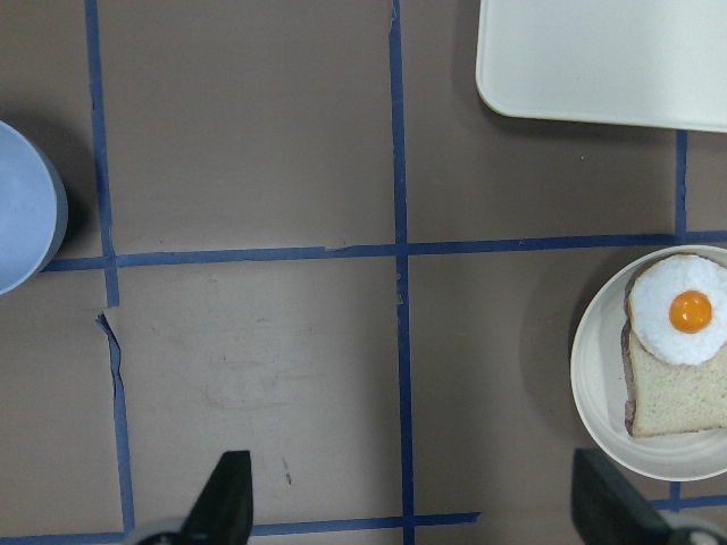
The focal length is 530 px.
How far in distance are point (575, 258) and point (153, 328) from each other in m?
0.360

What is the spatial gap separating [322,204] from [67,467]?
1.016ft

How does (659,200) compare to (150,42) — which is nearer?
(150,42)

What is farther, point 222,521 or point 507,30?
point 507,30

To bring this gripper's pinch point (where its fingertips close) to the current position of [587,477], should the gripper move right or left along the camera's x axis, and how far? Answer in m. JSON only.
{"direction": "right", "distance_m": 0.045}

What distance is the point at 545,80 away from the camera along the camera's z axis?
43.2 centimetres

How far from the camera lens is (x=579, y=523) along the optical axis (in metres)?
0.141

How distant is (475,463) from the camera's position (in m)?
0.461

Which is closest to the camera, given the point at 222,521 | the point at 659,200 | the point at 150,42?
the point at 222,521

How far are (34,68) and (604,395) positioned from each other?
542mm

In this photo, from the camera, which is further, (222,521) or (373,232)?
(373,232)

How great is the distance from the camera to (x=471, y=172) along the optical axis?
0.439 metres

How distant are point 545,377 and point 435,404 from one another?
99mm

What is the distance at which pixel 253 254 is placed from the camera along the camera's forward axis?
436 mm

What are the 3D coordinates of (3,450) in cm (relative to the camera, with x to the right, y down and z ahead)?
(-30.5, 14.8, 44.1)

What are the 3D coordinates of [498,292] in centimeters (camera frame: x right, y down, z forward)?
(11.2, 1.5, 44.9)

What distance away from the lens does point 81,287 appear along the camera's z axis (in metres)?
0.433

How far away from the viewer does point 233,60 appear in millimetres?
423

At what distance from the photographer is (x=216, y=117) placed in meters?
0.426

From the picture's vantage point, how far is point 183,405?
44.5 centimetres

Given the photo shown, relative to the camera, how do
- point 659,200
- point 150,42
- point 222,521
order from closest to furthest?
point 222,521
point 150,42
point 659,200

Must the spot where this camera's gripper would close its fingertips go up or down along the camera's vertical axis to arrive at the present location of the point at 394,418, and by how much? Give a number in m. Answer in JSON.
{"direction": "down", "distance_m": 0.067}

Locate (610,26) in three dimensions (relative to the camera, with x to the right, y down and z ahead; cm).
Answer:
(20.0, -20.4, 43.1)

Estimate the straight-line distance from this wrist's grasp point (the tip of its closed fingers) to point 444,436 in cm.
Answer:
31.4

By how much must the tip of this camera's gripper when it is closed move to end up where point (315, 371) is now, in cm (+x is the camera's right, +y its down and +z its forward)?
(-5.6, 2.5, 28.8)

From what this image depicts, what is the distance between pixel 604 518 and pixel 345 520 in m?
0.377

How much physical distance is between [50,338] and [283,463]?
0.220 m
